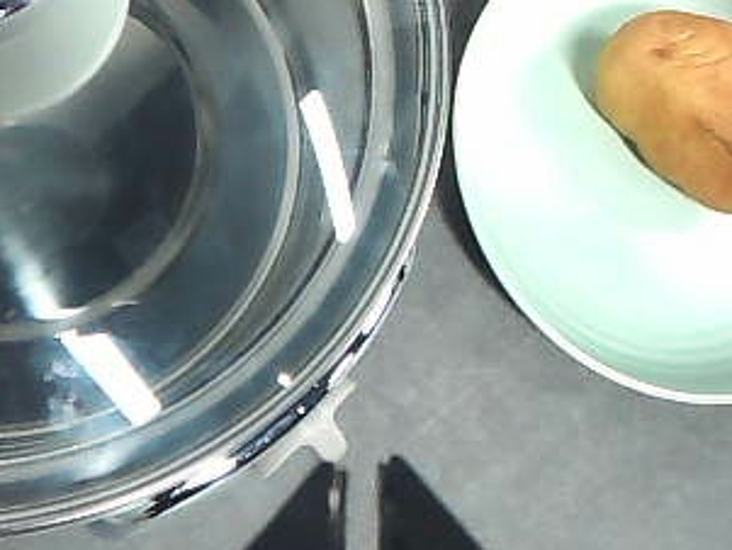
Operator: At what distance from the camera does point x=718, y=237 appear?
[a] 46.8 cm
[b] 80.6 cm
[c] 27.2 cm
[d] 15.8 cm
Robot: a
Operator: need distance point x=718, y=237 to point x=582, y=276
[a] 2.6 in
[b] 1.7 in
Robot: a
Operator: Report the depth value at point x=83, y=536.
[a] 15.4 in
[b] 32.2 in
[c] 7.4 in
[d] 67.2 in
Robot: a
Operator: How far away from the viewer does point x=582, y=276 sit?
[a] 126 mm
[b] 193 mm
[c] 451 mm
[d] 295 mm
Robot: c
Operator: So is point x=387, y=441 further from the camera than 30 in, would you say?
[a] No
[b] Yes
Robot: a
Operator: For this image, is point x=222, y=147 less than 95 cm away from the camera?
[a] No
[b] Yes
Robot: b
